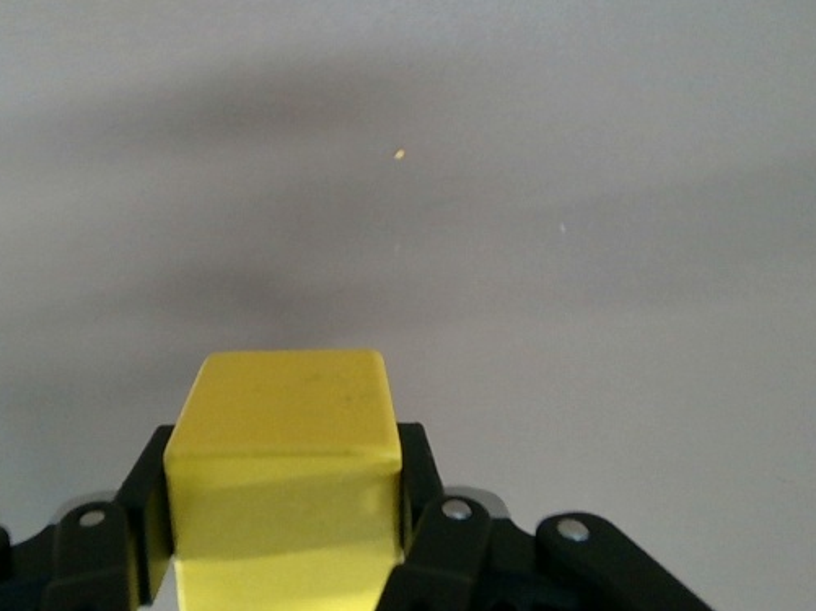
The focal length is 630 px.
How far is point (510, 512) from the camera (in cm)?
34.6
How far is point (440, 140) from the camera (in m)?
0.282
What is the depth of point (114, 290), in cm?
31.7
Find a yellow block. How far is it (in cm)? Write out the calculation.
Position in the image: (282, 457)
Edges: (168, 481), (398, 481)
Size in the image = 398 - 168 = 230 px
Real size ≈ 4.5 cm
Distance = focal length × real size / size in the image = 630 × 4.5 / 230 = 12.3 cm
